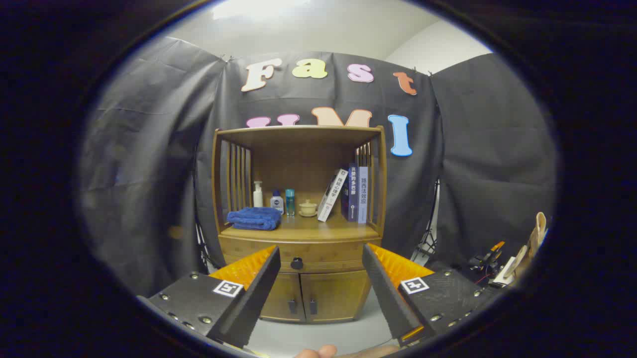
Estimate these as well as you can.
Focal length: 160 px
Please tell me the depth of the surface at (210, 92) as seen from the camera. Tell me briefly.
The surface at (210, 92) is at a depth of 68.8 cm.

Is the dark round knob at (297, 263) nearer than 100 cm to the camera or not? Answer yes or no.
Yes

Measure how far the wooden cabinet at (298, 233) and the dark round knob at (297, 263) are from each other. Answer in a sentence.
The real-world distance between the wooden cabinet at (298, 233) and the dark round knob at (297, 263) is approximately 11.6 cm.

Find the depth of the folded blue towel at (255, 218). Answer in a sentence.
From the viewpoint of this photo, the folded blue towel at (255, 218) is 51.6 cm away.

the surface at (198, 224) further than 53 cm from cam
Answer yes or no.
Yes

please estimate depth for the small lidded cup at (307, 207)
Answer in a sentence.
The small lidded cup at (307, 207) has a depth from the camera of 70.6 cm.

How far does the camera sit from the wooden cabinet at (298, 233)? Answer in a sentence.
The wooden cabinet at (298, 233) has a depth from the camera of 51.2 cm.

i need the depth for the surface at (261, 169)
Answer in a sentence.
The range from the camera to the surface at (261, 169) is 79.2 cm.

